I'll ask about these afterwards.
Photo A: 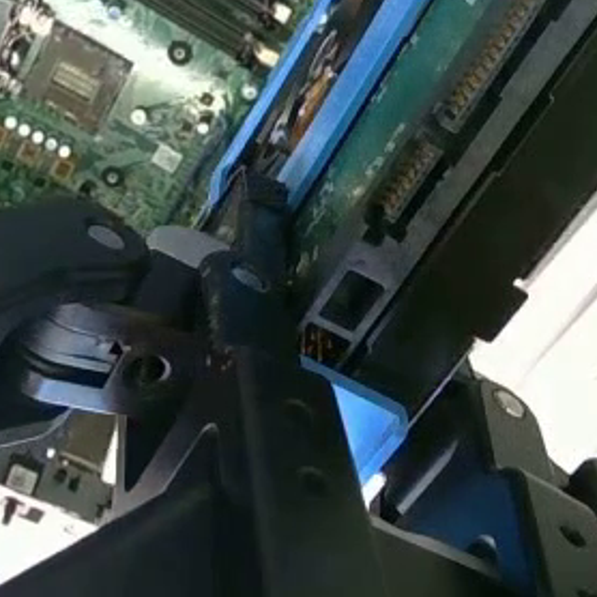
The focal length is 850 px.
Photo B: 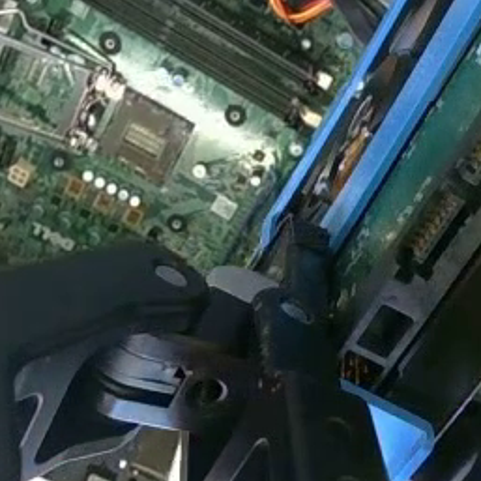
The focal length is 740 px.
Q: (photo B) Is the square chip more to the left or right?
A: Left.
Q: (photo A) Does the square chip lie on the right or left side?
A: Left.
